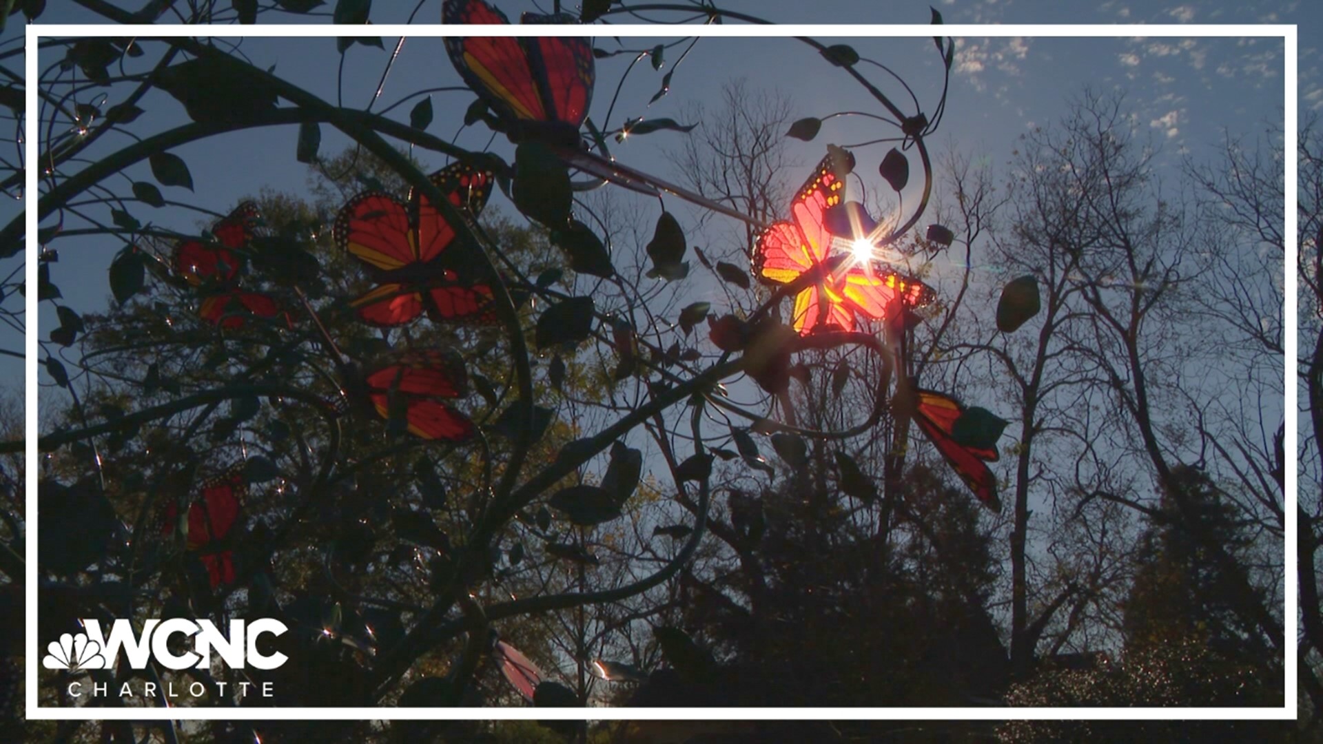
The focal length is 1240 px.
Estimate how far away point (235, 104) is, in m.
1.512
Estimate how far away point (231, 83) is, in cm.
150.4
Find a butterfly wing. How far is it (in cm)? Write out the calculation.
Pixel: (954, 452)
Endpoints: (920, 390), (1000, 510)
Apparent span = √((1000 - 920)² + (510 - 390)²) = 144 px
Actual span ≈ 20.1 cm
Distance = focal length × actual span / apparent span = 1240 × 20.1 / 144 = 173.1 cm
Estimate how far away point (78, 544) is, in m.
1.558
